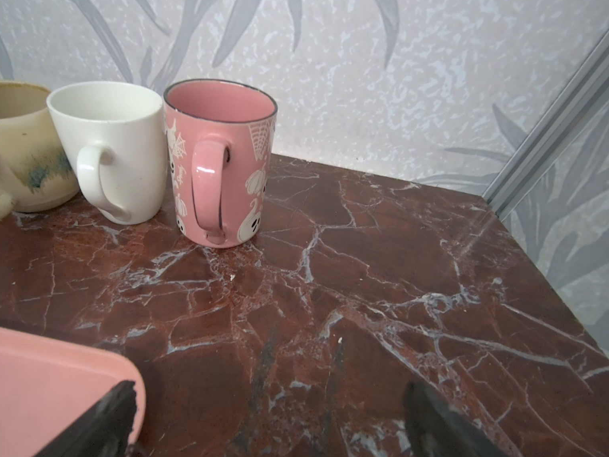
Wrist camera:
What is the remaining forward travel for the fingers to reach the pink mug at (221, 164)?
10.4 centimetres
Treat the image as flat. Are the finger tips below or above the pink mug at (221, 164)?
below
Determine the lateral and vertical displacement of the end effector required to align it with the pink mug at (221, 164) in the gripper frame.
left 3.0 centimetres, up 5.2 centimetres
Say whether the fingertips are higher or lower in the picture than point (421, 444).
higher
